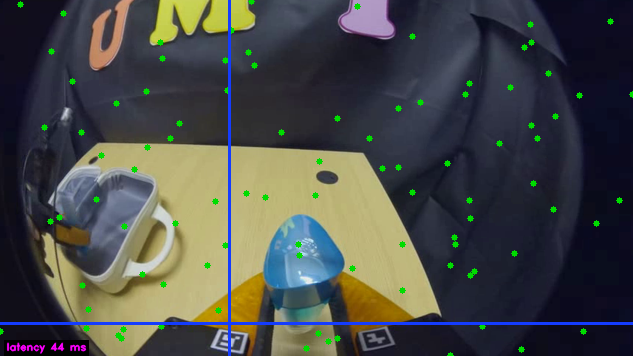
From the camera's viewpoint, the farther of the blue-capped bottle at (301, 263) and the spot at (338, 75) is the spot at (338, 75).
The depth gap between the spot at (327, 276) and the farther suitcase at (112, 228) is 8.5in.
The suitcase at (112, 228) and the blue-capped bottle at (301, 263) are 16.6in apart.
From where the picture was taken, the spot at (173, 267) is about 11.6in away.
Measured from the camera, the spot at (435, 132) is 27.4in away.
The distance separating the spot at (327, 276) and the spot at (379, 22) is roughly 25.0in.
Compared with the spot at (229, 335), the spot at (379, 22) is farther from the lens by 16.1in.
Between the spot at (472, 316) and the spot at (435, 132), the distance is 30.4in.
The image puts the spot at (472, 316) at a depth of 24.1in.
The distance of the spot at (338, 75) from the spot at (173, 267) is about 23.3in.
